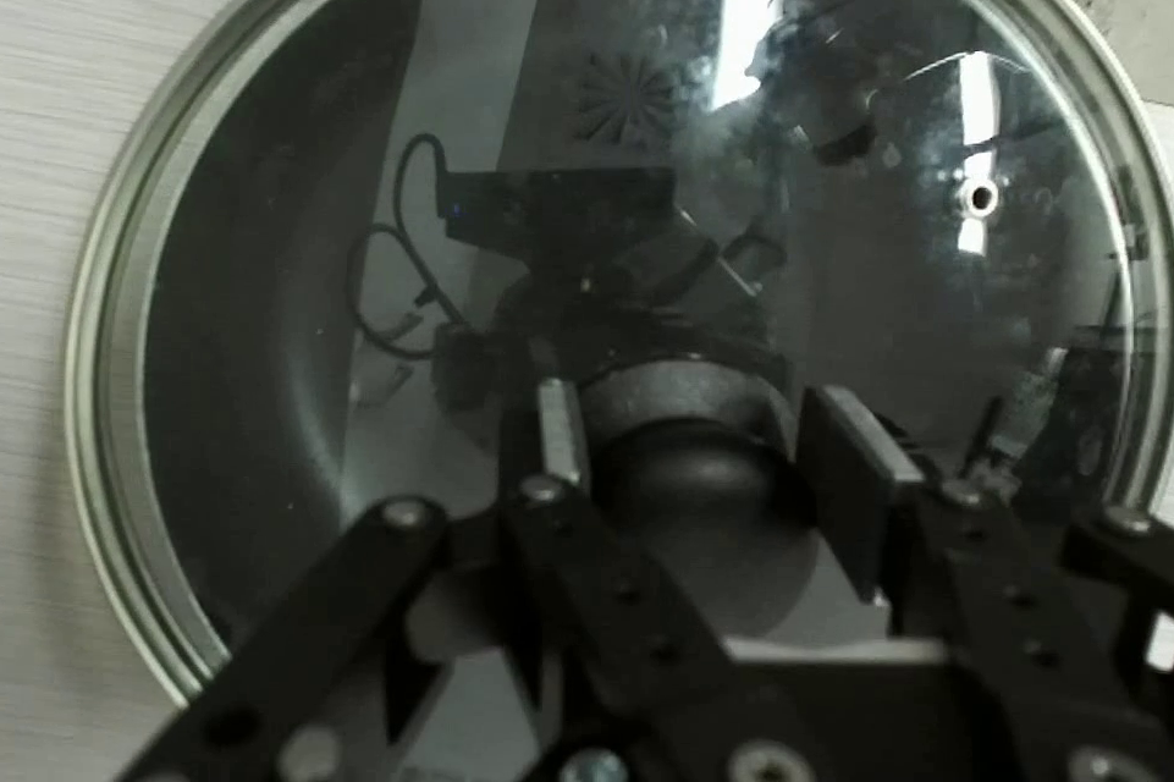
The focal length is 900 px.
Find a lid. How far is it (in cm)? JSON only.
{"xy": [628, 132], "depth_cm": 21.1}
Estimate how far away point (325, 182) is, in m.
0.217
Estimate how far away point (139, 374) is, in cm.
21.1
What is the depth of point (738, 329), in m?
0.212
